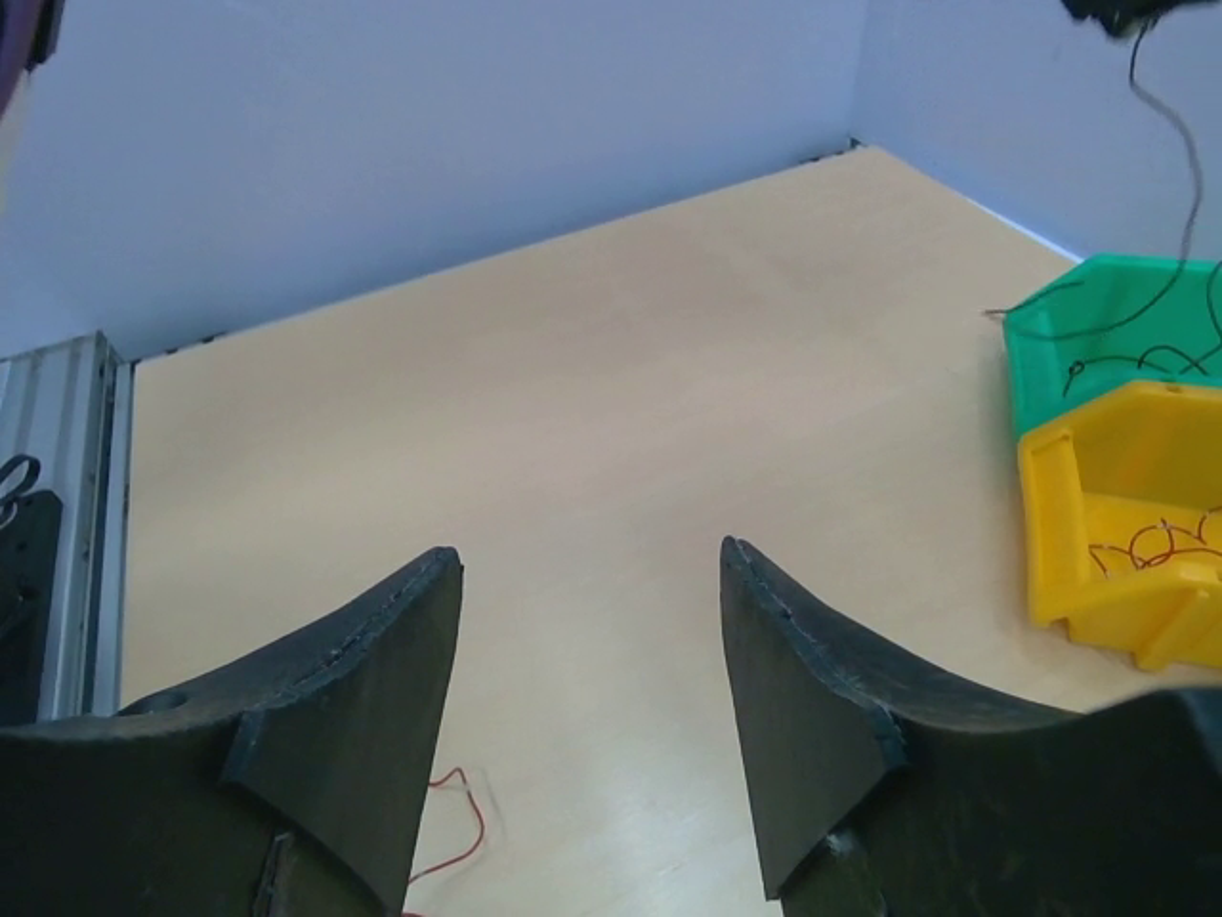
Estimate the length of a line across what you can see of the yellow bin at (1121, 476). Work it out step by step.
Physical size ≈ 12.8 cm
Edge pixels: (1120, 388), (1120, 648)
Size in the image = 648 - 388 = 260 px
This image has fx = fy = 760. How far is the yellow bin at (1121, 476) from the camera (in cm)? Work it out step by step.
Depth = focal length × physical size / size in the image = 760 × 12.8 / 260 = 37.4 cm
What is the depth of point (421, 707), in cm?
11.8
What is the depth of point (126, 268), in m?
0.591
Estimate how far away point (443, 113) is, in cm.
61.5
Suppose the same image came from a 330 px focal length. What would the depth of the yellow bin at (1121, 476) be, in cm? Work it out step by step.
Depth = focal length × physical size / size in the image = 330 × 12.8 / 260 = 16.2 cm
